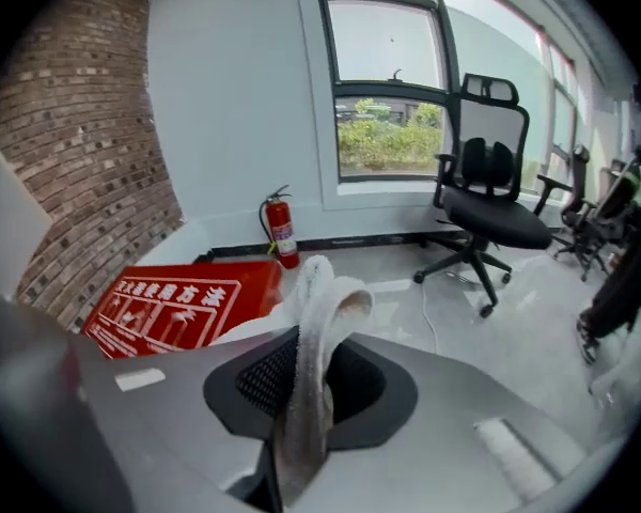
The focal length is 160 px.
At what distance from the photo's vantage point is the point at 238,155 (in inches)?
30.23

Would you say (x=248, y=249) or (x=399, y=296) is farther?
(x=248, y=249)

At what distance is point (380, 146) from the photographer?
1001mm

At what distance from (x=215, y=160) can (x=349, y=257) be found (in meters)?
1.040

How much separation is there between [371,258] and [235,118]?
1150 millimetres

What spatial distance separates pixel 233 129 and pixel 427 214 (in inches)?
51.14

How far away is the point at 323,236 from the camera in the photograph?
42.25 inches

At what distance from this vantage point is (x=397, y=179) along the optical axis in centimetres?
108.0

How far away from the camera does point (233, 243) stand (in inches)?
43.99

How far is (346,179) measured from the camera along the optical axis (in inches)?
43.67

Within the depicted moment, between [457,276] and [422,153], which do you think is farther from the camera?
[422,153]

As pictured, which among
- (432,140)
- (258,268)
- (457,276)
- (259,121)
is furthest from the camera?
(432,140)

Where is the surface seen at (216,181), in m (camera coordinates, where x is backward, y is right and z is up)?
(-0.848, -0.657, 0.473)

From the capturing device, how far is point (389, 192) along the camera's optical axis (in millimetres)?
881

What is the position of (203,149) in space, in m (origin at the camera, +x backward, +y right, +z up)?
(-0.724, -0.706, 0.646)

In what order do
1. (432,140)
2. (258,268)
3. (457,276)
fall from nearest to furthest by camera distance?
(258,268) < (457,276) < (432,140)

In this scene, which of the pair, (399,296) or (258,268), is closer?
(258,268)

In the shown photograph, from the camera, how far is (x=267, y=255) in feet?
3.751

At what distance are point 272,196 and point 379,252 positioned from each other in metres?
0.744

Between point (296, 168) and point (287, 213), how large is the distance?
0.265m

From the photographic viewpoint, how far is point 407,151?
1003 millimetres

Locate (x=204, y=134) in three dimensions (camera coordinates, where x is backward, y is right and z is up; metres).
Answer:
(-0.672, -0.679, 0.716)

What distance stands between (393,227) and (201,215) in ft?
4.449
